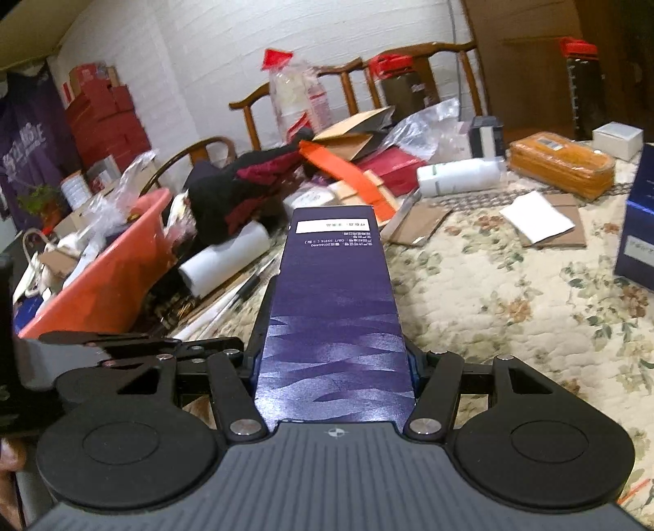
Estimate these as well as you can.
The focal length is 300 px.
### Who's closer to the camera, the point at (354, 321) or the point at (555, 94)?
(a) the point at (354, 321)
(b) the point at (555, 94)
a

### Check which of the point at (416, 72) and the point at (540, 380) is farther from the camera.
(a) the point at (540, 380)
(b) the point at (416, 72)
b

### How far would I have to move to get from the point at (555, 94) to the point at (394, 329) in a straight line?
(a) 111.4 cm
(b) 233.1 cm
a

